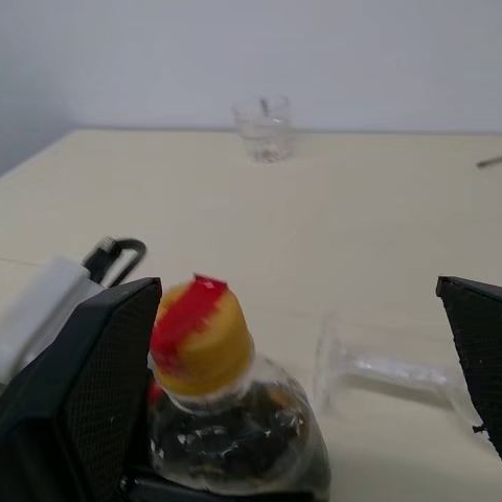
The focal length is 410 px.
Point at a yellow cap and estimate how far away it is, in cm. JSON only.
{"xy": [201, 352], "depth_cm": 10.8}
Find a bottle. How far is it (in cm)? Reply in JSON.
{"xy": [233, 428], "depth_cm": 13.3}
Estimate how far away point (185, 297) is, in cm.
11.8
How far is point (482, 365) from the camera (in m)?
0.084
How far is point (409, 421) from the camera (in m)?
0.280
